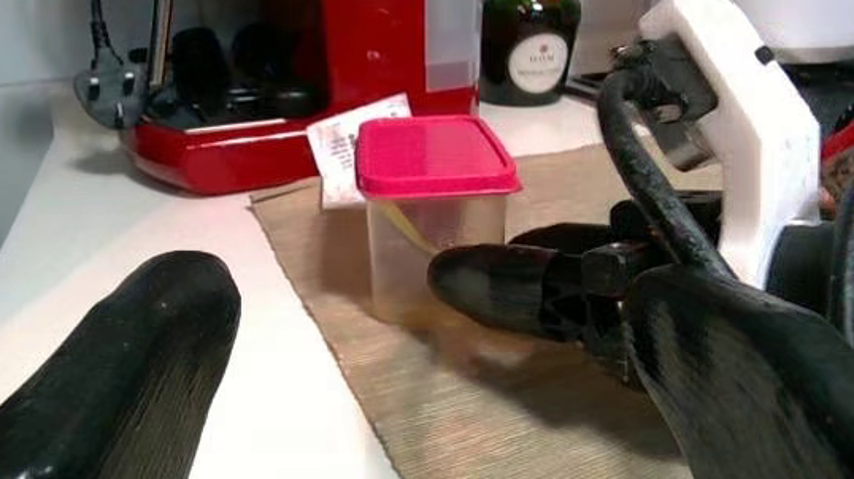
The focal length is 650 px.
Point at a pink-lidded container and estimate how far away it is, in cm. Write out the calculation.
Location: (435, 176)
Edge pixels: (369, 226), (505, 215)
Span in pixels = √((505 − 369)² + (226 − 215)²) = 136 px
True span ≈ 5.5 cm
Depth = focal length × true span / span in pixels = 650 × 5.5 / 136 = 26.3 cm
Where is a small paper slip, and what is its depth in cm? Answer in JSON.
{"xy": [330, 137], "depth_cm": 42.6}
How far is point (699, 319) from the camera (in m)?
0.08
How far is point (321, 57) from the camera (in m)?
0.43
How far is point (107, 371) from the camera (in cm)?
6.5
